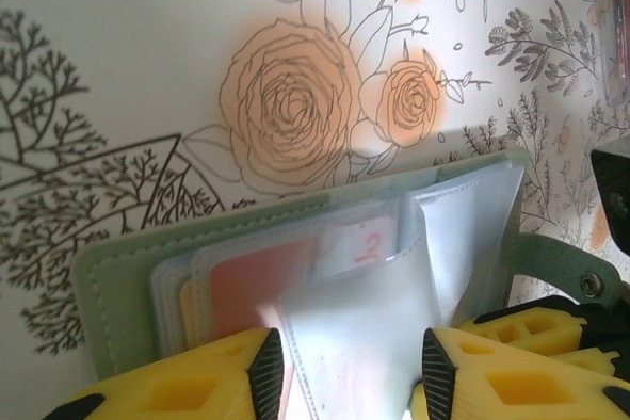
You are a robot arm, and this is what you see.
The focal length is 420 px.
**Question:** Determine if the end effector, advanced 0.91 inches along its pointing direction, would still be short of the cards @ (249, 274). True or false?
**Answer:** False

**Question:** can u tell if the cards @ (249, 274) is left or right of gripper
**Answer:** Left

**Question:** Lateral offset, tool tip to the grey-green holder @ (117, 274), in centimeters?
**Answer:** Left by 4.6 centimeters

